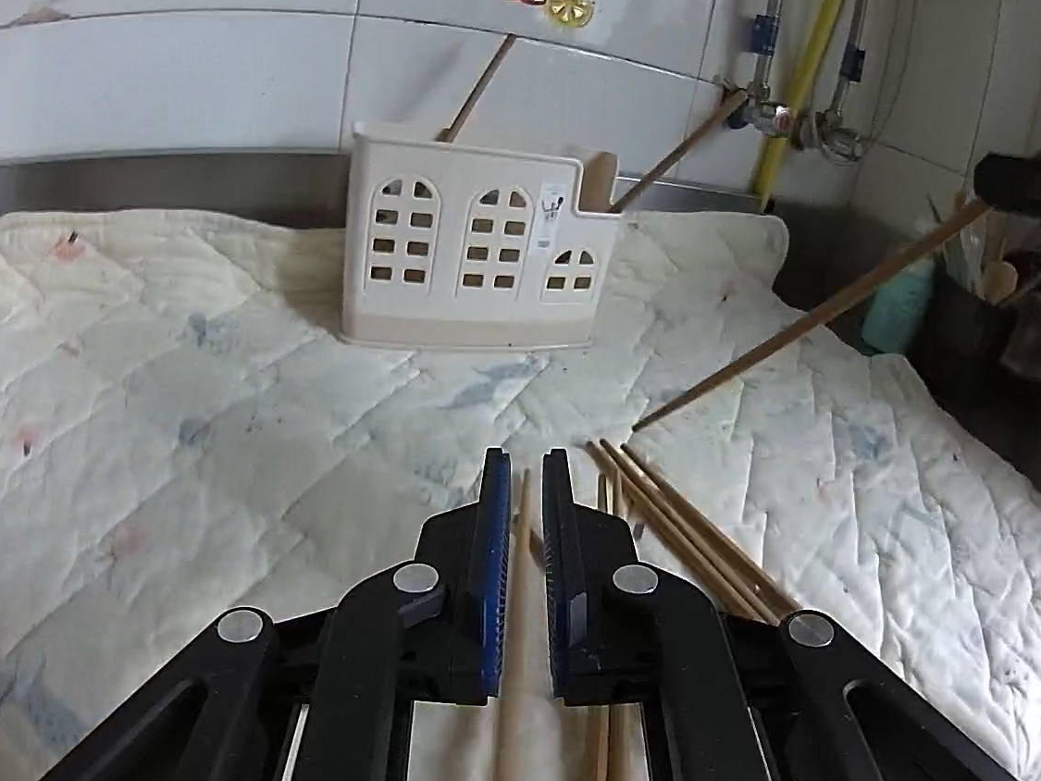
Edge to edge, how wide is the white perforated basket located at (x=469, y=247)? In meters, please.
I'd put it at 0.187 m.
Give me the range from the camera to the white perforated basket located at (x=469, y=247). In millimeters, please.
Somewhere near 371 mm.
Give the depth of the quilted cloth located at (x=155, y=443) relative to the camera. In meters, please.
0.247 m from the camera.
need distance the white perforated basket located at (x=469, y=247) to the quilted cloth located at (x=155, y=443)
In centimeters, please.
The distance is about 22.9 cm.
